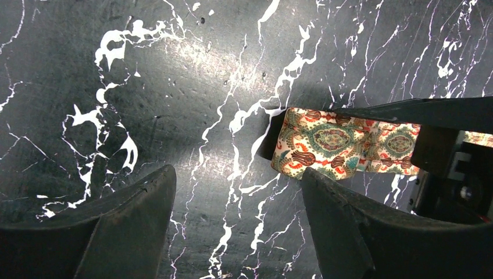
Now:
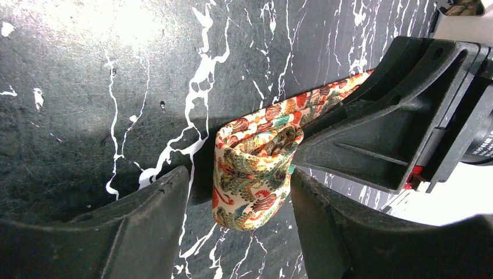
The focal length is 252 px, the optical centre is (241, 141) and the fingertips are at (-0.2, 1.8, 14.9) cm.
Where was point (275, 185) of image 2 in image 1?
[314, 146]
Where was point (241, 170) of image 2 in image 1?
[290, 122]
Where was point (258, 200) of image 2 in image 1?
[298, 151]
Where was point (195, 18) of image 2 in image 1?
[298, 31]
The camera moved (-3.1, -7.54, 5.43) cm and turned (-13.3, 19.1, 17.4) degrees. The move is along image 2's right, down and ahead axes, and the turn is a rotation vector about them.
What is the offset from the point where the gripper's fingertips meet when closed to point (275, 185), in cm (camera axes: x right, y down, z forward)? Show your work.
Same point in image 1: (314, 146)
Lens distortion: small
Without the rotation = (314, 146) rotated by (13.3, -19.1, -17.4) degrees = (219, 79)
Shift in y = 79 − 185 = -106 px
Pixels from centre = 79 − 141 = -62 px
Depth = (focal length × move down − pixels from centre × move ahead) ÷ shift = (252 × (-7.54) − (-62) × 5.43) ÷ (-106) = (-1900.08 − (-336.66)) ÷ (-106) = -1563.42 ÷ (-106) = 14.7 cm
Right of the camera = (x − centre x) × depth ÷ focal length = (275 − 241) × 14.7 ÷ 252 = 2.0 cm
Down from the camera = (y − centre y) × depth ÷ focal length = (185 − 141) × 14.7 ÷ 252 = 2.6 cm
From the fingertips = (right, down, depth) − fingertips = (2.0, 2.6, 14.7) − (-0.2, 1.8, 14.9) = (2.2, 0.8, -0.2) cm
Is that point where the fingertips would close? maybe
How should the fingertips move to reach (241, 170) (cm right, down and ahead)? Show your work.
Same point in image 1: (290, 122)
Lens distortion: small
Without the rotation = (290, 122) rotated by (13.3, -19.1, -17.4) degrees = (189, 60)
Shift in y = 60 − 170 = -110 px
Pixels from centre = 60 − 141 = -81 px
Depth = (focal length × move down − pixels from centre × move ahead) ÷ shift = (252 × (-7.54) − (-81) × 5.43) ÷ (-110) = (-1900.08 − (-439.83)) ÷ (-110) = -1460.25 ÷ (-110) = 13.3 cm
Right of the camera = (x − centre x) × depth ÷ focal length = (241 − 241) × 13.3 ÷ 252 = 0.0 cm
Down from the camera = (y − centre y) × depth ÷ focal length = (170 − 141) × 13.3 ÷ 252 = 1.5 cm
From the fingertips = (right, down, depth) − fingertips = (0.0, 1.5, 13.3) − (-0.2, 1.8, 14.9) = (0.2, -0.3, -1.6) cm
Is that point where the fingertips would close? maybe
